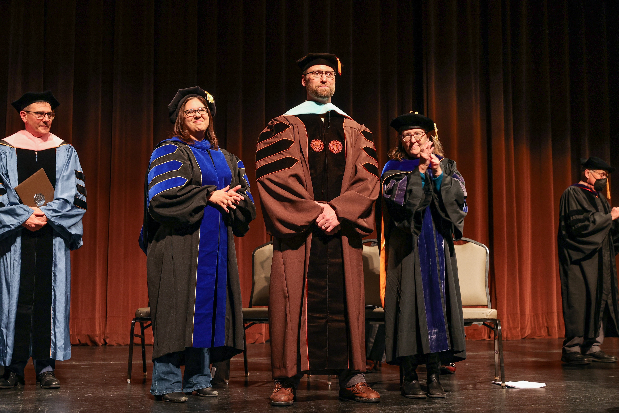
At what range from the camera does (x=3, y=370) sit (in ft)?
11.2

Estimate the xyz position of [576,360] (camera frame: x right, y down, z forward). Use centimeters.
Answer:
(219, 126, 453)

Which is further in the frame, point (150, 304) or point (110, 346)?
point (110, 346)

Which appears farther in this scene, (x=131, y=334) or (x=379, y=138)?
(x=379, y=138)

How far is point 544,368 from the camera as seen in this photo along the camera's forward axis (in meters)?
4.28

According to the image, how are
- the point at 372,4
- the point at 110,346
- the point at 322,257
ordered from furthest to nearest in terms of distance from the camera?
1. the point at 372,4
2. the point at 110,346
3. the point at 322,257

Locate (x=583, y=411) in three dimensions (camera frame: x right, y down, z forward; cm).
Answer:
(135, 101, 273)

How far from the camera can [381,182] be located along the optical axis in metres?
3.39

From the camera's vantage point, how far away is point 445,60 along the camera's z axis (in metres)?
6.78

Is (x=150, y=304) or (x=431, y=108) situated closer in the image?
(x=150, y=304)

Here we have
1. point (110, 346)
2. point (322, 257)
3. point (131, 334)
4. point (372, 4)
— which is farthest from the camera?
point (372, 4)

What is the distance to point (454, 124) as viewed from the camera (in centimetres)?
673

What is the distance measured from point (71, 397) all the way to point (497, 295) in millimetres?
5087

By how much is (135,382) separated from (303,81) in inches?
88.0

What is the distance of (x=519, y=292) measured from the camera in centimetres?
685

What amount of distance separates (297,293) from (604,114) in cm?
615

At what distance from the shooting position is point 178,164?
322 centimetres

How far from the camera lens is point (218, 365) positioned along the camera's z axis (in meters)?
3.57

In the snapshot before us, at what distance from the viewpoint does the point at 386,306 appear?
321 centimetres

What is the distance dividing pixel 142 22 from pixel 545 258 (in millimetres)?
5601

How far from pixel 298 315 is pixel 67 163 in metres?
1.96

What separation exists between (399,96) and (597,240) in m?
2.95

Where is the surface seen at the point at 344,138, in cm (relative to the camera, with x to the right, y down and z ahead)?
(21, -40, 327)
